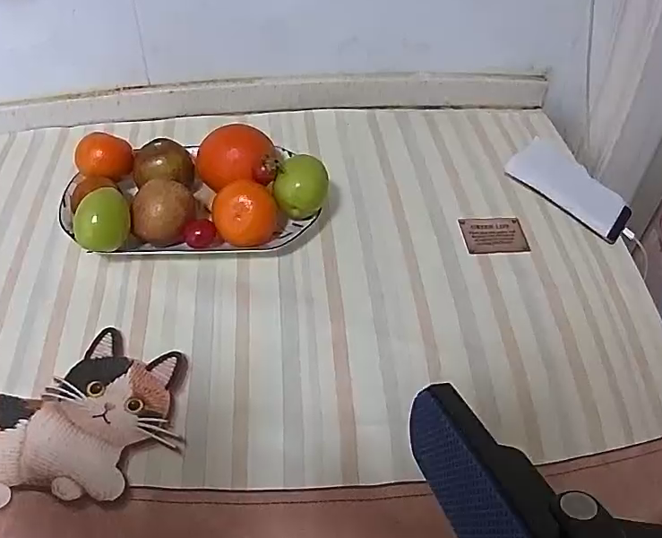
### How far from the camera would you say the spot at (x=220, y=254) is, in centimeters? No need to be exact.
55 cm.

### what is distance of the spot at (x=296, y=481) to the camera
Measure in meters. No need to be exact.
0.41 m.

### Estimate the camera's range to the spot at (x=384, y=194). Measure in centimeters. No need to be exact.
62 cm.

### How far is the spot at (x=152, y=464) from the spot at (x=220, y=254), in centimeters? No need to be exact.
22 cm.

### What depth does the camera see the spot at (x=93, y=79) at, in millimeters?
638 mm.

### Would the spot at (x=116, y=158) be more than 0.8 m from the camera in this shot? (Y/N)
N.

